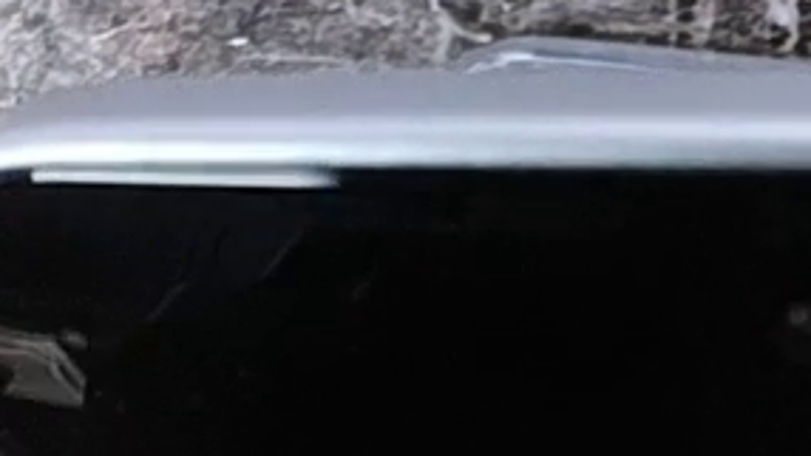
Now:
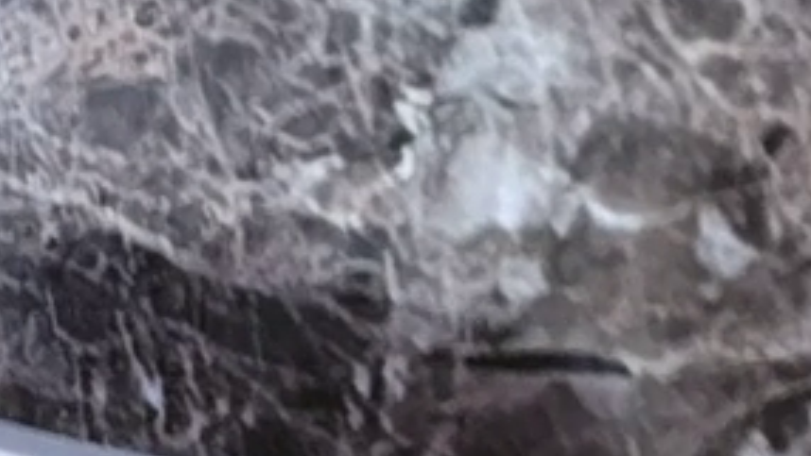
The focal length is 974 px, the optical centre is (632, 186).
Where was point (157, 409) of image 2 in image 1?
[788, 30]
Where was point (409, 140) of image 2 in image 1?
out of view
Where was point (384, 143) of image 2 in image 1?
out of view
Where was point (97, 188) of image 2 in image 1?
out of view
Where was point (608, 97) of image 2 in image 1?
out of view
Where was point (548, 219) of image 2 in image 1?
out of view
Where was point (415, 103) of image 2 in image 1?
out of view
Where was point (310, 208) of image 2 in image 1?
out of view
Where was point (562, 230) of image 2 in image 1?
out of view
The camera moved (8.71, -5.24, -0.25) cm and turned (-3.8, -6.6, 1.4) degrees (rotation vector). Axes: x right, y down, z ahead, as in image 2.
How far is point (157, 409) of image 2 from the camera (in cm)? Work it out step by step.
Match in image 1: (788, 30)
Lens distortion: too large to triangulate
Estimated depth ≈ 10.7 cm
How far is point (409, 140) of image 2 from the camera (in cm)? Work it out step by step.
Match in image 1: out of view, so can't triangulate
Estimated depth ≈ 10.0 cm
